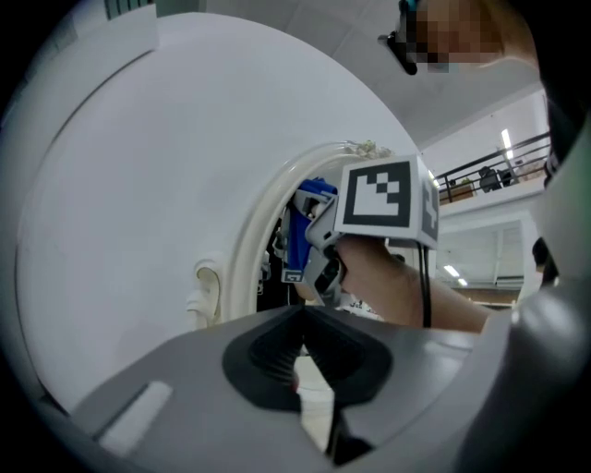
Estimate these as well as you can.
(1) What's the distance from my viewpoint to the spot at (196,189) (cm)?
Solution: I'd estimate 20.1cm.
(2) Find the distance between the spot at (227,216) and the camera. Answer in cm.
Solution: It's about 21.3cm away.
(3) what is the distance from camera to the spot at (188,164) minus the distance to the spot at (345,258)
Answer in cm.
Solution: By about 6.4cm.
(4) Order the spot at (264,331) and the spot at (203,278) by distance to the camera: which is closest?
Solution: The nearer one is the spot at (264,331).
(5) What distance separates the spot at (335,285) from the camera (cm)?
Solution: The spot at (335,285) sits about 15.3cm away.
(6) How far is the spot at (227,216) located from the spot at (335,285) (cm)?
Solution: About 19.2cm, straight-line.
